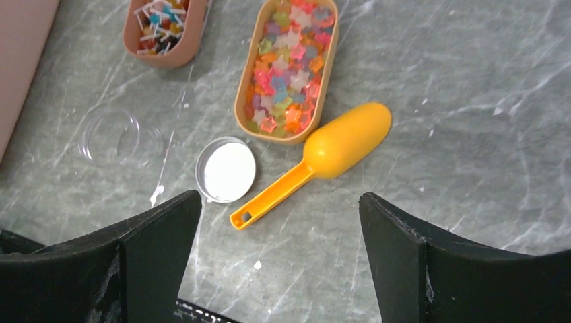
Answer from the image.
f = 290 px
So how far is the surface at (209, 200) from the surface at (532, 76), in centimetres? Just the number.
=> 41.4
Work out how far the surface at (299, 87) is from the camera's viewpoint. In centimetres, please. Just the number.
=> 35.7
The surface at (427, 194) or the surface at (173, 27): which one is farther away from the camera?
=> surface at (173, 27)
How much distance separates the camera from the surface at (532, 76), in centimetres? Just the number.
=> 32.5
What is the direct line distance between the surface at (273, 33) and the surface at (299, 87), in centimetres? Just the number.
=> 8.4
